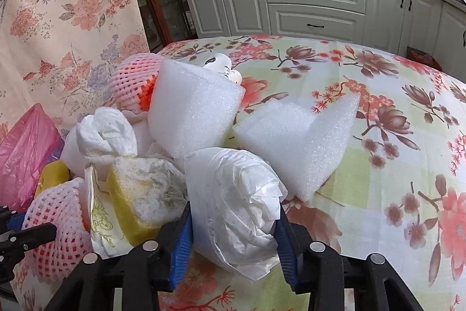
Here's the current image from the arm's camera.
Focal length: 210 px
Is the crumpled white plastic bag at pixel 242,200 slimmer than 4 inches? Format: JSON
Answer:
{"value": true}
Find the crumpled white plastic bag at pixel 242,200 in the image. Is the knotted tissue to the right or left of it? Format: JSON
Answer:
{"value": "left"}
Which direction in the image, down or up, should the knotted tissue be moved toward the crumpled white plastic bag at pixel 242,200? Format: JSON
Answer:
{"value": "down"}
